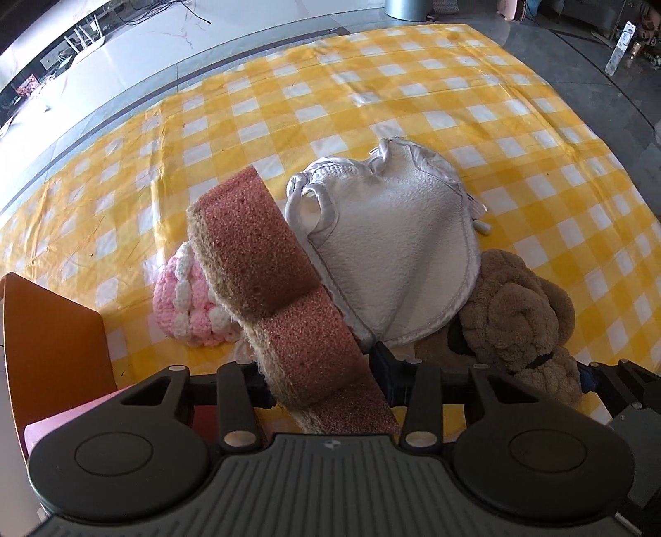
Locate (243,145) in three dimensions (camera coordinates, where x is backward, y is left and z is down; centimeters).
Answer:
(-28.3, 8.9, -13.1)

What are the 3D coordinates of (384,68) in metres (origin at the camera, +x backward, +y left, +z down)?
(-0.323, -0.066, -0.262)

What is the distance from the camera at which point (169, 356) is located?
0.706 feet

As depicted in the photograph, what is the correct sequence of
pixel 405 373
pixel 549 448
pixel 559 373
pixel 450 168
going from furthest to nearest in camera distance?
pixel 450 168
pixel 559 373
pixel 405 373
pixel 549 448

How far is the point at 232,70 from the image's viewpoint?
13.54 inches

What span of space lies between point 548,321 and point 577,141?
29.5 cm

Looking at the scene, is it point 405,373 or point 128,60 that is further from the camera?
point 128,60

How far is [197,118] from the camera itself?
0.31 metres

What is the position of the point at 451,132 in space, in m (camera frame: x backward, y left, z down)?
(-0.278, -0.123, -0.148)

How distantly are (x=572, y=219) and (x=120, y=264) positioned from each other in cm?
44.9

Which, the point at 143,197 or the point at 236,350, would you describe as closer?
the point at 236,350

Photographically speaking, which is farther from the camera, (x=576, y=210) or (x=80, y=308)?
(x=576, y=210)

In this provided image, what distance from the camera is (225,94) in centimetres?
32.2

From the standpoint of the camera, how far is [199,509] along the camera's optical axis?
0.04 metres

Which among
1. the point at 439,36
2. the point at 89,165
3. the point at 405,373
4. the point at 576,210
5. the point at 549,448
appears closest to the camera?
the point at 549,448

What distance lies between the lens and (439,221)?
0.580ft

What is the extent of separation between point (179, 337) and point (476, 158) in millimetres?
303

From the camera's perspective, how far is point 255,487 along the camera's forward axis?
47 millimetres

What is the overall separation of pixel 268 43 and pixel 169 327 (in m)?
1.38

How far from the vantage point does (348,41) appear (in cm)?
35.4

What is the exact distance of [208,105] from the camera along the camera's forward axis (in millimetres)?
317

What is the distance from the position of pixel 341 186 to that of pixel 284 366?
4.68 inches

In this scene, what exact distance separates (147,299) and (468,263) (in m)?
0.25
